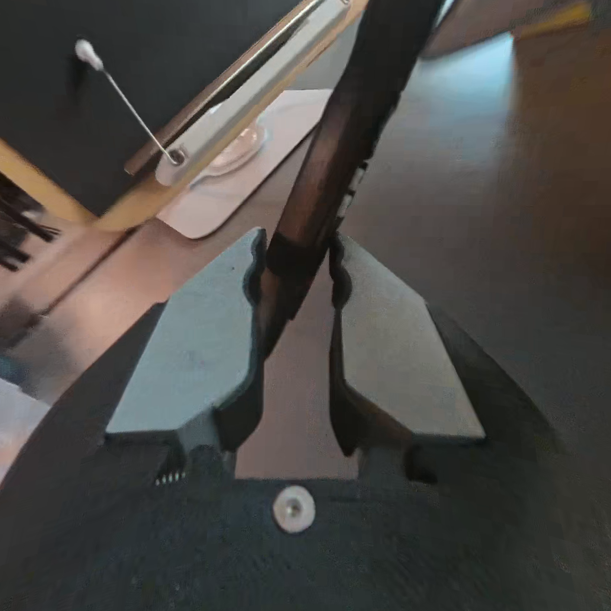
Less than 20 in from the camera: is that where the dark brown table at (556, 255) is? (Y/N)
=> Y
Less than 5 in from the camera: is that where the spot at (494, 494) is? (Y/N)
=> Y
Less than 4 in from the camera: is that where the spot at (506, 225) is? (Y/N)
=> N
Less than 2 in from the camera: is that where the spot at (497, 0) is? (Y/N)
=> N
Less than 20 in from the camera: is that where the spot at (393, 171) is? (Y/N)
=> Y
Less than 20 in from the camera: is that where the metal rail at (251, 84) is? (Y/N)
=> Y
